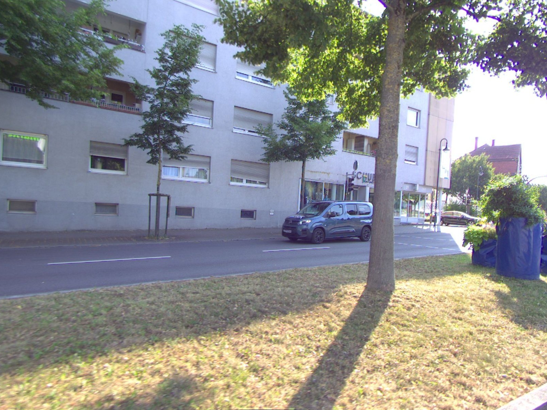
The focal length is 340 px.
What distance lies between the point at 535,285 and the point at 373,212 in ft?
11.6

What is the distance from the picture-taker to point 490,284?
6251 mm

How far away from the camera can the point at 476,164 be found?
150 feet

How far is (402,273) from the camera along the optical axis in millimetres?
6633

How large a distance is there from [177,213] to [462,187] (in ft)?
138

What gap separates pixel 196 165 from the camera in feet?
56.1

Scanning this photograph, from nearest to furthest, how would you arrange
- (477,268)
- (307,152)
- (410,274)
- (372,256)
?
(372,256)
(410,274)
(477,268)
(307,152)

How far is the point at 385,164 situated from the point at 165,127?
10.1 m

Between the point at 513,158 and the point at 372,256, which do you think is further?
the point at 513,158

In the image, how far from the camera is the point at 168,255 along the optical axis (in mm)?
9262

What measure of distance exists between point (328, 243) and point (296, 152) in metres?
8.26

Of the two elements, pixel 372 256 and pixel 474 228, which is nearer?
pixel 372 256

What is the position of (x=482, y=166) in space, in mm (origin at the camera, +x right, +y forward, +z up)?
(27426, 45043, 4847)

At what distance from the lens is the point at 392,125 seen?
204 inches

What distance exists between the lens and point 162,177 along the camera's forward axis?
52.6ft

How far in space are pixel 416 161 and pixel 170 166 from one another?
19.3m

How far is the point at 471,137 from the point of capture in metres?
59.3

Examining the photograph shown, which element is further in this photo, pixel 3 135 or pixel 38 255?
pixel 3 135

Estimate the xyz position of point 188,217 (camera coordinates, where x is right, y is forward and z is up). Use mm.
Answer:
(-4296, 16831, -625)

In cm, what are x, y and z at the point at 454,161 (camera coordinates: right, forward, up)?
(2602, 4933, 604)

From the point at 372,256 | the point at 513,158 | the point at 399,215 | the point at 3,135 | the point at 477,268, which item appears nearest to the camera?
the point at 372,256

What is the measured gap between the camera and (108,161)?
19987 mm

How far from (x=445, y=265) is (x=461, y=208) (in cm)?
4734
